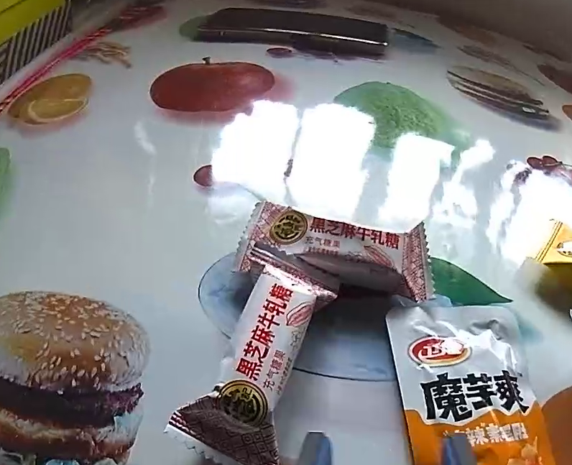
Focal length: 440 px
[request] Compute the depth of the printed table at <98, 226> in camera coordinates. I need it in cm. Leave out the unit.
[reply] 18.7
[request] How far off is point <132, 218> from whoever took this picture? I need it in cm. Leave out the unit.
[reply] 19.1
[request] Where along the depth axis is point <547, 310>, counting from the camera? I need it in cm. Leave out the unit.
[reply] 16.4
